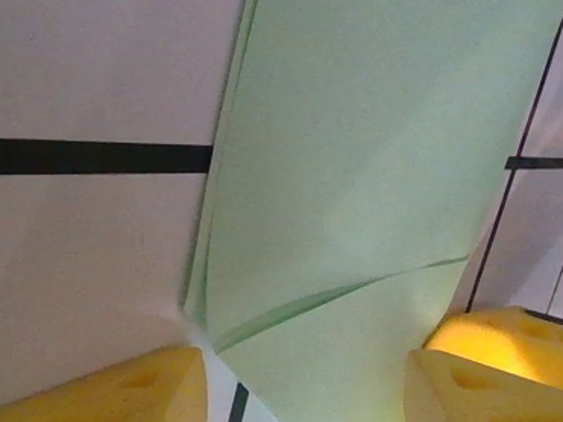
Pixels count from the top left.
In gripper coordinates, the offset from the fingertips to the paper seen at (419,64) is 0.9 inches to the right, 1.4 inches up and 1.8 inches forward.
